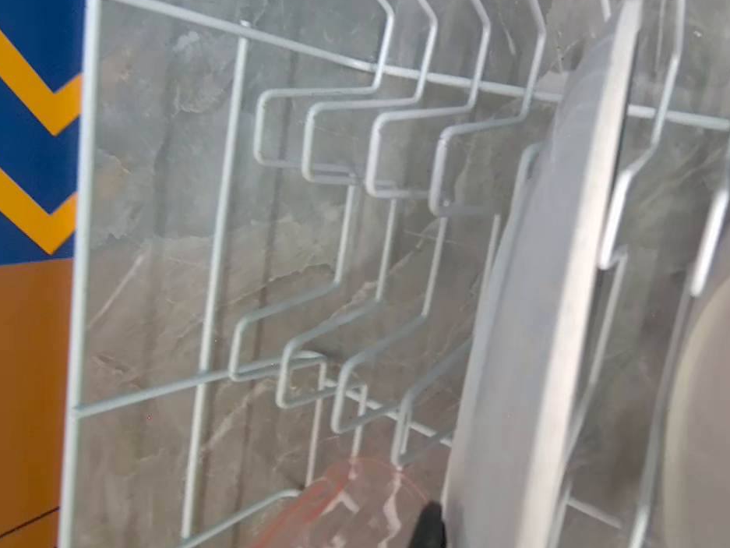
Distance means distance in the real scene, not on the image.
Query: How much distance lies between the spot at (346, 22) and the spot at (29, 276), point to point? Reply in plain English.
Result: Close to 31.2 cm.
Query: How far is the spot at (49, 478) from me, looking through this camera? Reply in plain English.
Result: Its depth is about 50.0 cm.
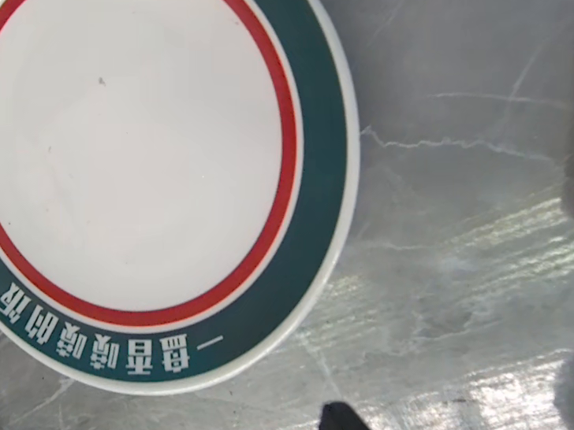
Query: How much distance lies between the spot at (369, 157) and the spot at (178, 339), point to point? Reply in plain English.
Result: Close to 9.6 cm.
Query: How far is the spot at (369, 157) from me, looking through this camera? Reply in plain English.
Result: Its depth is about 20.7 cm.
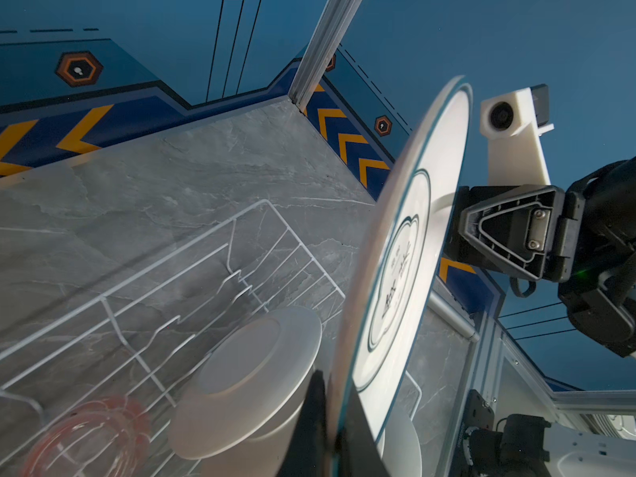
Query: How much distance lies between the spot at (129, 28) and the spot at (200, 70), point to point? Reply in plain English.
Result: Close to 12.7 cm.
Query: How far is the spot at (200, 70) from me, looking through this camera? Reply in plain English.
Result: Its depth is about 45.0 cm.
